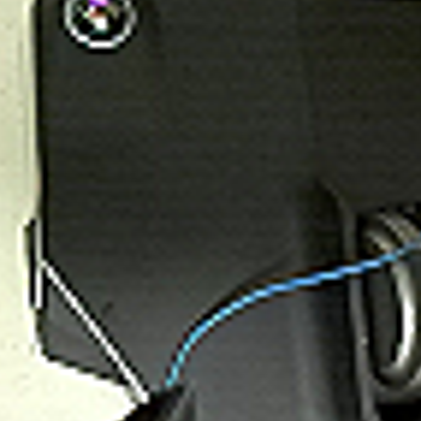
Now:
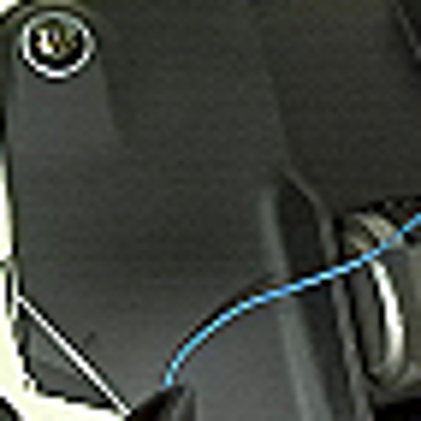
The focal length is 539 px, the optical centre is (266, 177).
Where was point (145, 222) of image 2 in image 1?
[169, 201]
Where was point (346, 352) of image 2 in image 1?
[358, 348]
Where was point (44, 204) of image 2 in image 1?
[73, 174]
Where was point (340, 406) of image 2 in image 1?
[344, 401]
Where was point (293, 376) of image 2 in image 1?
[300, 367]
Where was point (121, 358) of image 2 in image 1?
[135, 332]
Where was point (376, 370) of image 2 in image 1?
[386, 371]
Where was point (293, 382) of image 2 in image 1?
[299, 373]
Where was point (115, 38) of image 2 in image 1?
[156, 16]
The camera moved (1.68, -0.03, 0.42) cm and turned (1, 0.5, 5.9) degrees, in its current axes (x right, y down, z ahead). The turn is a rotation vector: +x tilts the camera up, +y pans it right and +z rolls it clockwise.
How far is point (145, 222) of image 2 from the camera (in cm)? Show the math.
Same point in image 1: (169, 201)
Lens distortion: small
Corrected for the turn = (169, 201) rotated by (-1, -0.5, -5.9) degrees = (168, 221)
Shift in x = 168 - 145 = 23 px
Pixels from centre = 168 - 266 = -98 px
Depth = (focal length · move right - pixels from centre · move ahead) / shift = (539 · 1.68 - (-98) · 0.42) / 23 = (905.52 - (-41.16)) / 23 = 946.68 / 23 = 41.2 cm
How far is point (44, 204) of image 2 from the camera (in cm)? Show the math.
Same point in image 1: (73, 174)
Lens distortion: small
Corrected for the turn = (73, 174) rotated by (-1, -0.5, -5.9) degrees = (69, 204)
Shift in x = 69 - 44 = 25 px
Pixels from centre = 69 - 266 = -197 px
Depth = (focal length · move right - pixels from centre · move ahead) / shift = (539 · 1.68 - (-197) · 0.42) / 25 = (905.52 - (-82.74)) / 25 = 988.26 / 25 = 39.5 cm
